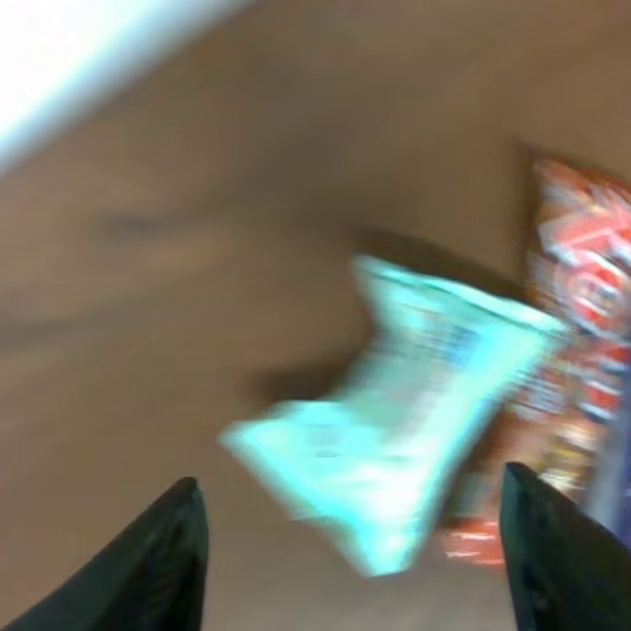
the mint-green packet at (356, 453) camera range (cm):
21.7
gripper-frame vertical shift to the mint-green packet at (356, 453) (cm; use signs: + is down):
6.7
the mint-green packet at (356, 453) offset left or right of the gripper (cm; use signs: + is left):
-0.6
